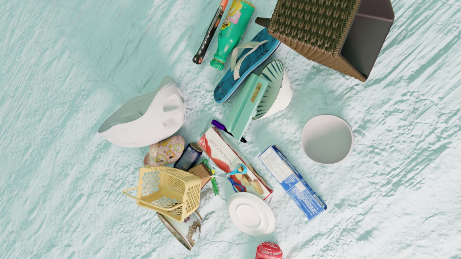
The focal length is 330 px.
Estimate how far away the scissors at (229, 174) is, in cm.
98.2
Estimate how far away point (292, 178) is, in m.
0.891
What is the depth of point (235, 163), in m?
0.981
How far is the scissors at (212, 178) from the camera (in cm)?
105.2
